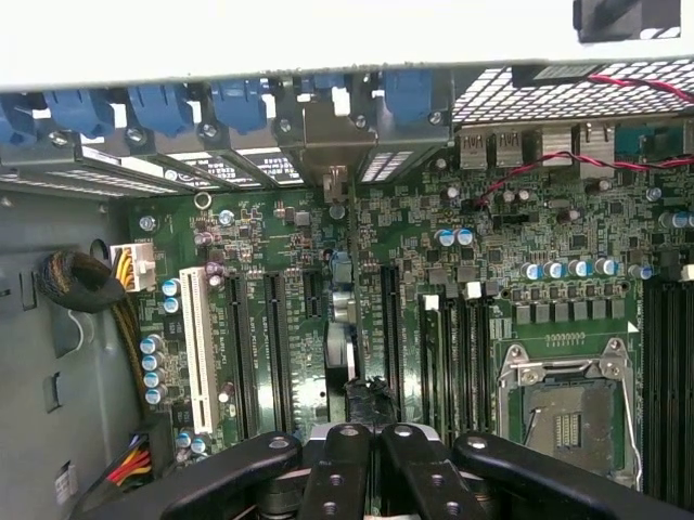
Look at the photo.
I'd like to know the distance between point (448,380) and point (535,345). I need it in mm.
around 51 millimeters

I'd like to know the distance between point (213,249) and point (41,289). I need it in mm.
around 79 millimeters

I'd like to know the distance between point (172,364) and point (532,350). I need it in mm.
around 195 millimeters

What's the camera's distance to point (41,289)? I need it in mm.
around 165 millimeters

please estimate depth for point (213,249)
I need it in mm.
around 225 millimeters

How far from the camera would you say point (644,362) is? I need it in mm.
around 234 millimeters

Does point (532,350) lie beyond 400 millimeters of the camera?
no

